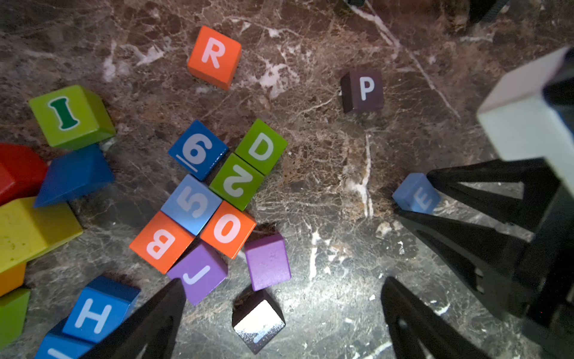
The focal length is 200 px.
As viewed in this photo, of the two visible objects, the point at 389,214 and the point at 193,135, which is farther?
the point at 389,214

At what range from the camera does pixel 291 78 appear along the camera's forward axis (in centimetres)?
17.0

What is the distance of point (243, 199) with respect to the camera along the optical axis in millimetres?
147

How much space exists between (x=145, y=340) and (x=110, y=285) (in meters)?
0.101

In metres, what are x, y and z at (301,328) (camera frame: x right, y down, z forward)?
(0.017, 0.124, 0.173)

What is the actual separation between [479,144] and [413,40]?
12.2cm

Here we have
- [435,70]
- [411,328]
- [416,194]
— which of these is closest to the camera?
[411,328]

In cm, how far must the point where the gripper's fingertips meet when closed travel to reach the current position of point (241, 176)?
7.7

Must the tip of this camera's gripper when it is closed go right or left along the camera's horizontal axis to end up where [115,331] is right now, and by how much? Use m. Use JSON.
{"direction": "left", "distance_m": 0.053}

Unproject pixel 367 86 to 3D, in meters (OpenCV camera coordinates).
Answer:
(0.071, -0.068, 0.167)

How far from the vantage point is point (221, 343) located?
0.524ft

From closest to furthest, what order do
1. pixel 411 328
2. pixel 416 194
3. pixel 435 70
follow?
pixel 411 328, pixel 416 194, pixel 435 70

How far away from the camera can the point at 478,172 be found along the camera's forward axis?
149 millimetres

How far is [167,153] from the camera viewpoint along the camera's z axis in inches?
5.96

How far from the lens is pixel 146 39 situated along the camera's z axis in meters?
0.148

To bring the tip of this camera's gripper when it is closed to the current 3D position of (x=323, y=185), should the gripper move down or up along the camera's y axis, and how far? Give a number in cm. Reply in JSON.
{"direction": "up", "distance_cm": 4.2}

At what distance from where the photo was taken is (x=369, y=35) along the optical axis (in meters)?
0.184

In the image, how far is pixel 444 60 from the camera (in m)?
0.200

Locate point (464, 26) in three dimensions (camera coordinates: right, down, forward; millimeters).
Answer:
(186, -141, 205)

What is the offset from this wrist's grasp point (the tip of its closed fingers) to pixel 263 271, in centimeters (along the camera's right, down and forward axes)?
(-1.4, 1.7, 5.5)

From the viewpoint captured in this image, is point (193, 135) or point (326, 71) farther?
point (326, 71)

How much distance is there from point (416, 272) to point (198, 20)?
28.2 cm

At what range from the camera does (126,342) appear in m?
0.061

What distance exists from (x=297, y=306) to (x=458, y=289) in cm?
17.1

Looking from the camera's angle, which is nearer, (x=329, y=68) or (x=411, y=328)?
(x=411, y=328)

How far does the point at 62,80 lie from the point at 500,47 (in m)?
0.397

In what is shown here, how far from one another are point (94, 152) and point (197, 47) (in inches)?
3.80
